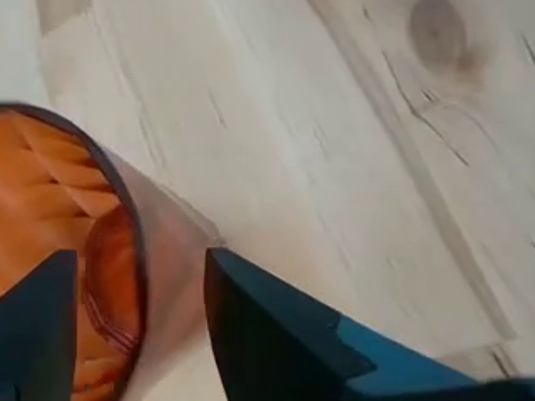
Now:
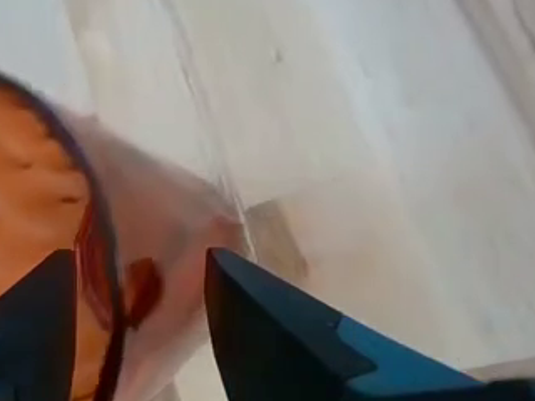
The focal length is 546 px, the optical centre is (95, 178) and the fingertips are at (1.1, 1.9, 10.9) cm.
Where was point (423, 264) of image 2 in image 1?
[340, 286]
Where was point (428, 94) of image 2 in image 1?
[337, 148]
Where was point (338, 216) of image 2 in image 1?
[271, 249]
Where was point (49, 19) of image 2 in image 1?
[28, 87]
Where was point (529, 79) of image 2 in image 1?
[410, 136]
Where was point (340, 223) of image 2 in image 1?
[273, 255]
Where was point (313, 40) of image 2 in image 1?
[247, 106]
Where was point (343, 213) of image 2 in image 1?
[275, 246]
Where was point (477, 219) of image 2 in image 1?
[379, 248]
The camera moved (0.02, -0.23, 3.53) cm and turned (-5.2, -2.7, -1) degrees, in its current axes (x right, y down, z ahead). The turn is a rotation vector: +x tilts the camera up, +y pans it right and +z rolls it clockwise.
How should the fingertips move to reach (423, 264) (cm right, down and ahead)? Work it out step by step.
In image 1: (340, 286)
Lens distortion: small
Without the rotation = (340, 286) rotated by (5.2, 2.7, 1) degrees = (366, 242)
Shift in x = 366 - 423 = -57 px
Pixels from centre = 366 - 95 = 271 px
Depth = (focal length * move right - pixels from centre * move ahead) / shift = (546 * 0.02 - 271 * 3.53) / (-57) = (10.92 - 956.63) / (-57) = -945.71 / (-57) = 16.6 cm
Right of the camera ~ 10.1 cm
Down from the camera ~ 2.7 cm
Offset = (right, down, depth) - fingertips = (10.1, 2.7, 16.6) - (1.1, 1.9, 10.9) = (9.0, 0.8, 5.7) cm
Would the fingertips close on that exact spot? no
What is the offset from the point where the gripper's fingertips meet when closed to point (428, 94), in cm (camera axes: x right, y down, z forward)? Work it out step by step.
In image 1: (337, 148)
Lens distortion: small
Without the rotation = (337, 148) rotated by (5.2, 2.7, 1) degrees = (372, 101)
Shift in x = 372 - 428 = -56 px
Pixels from centre = 372 - 95 = 277 px
Depth = (focal length * move right - pixels from centre * move ahead) / shift = (546 * 0.02 - 277 * 3.53) / (-56) = (10.92 - 977.81) / (-56) = -966.89 / (-56) = 17.3 cm
Right of the camera ~ 10.7 cm
Down from the camera ~ -2.7 cm
Offset = (right, down, depth) - fingertips = (10.7, -2.7, 17.3) - (1.1, 1.9, 10.9) = (9.6, -4.6, 6.4) cm
Would the fingertips close on that exact spot? no
